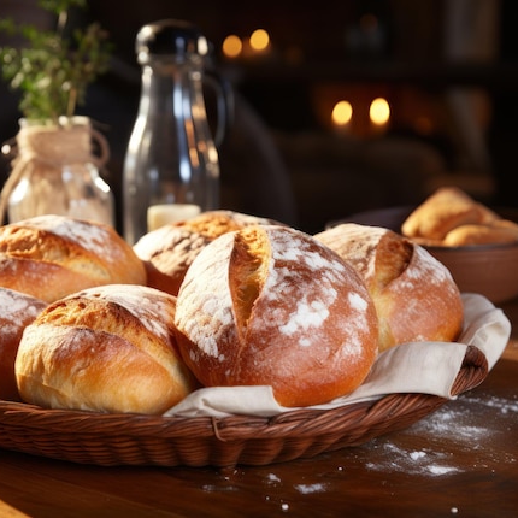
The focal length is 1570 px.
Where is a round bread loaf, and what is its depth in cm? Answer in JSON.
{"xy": [276, 317], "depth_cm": 98.9}
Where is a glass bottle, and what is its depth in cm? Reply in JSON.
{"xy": [171, 133], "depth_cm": 145.9}
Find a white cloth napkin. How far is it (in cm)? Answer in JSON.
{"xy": [383, 376], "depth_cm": 101.4}
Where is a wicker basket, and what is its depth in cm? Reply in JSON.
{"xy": [171, 431], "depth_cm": 95.7}
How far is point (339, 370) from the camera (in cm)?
99.2
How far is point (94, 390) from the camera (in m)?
0.981
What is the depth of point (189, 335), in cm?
99.6
